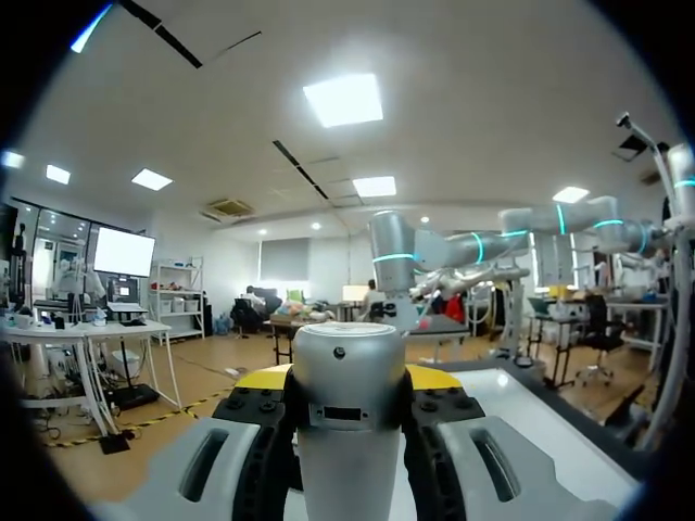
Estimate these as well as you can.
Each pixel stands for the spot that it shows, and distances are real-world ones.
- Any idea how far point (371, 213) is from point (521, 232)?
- The distance of point (371, 213) from point (521, 232) is about 3.81 m.
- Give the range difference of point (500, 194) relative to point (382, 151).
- Measured from the camera, point (500, 194) sits behind point (382, 151) by 0.82 m.
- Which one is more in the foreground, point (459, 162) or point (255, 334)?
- Of point (459, 162) and point (255, 334), the shallower in depth is point (459, 162).
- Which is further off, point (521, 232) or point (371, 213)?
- Of the pair point (521, 232) and point (371, 213), the one farther out is point (371, 213).
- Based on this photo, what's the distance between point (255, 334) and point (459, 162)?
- In the real scene, point (255, 334) and point (459, 162) are separated by 5.27 m, point to point.
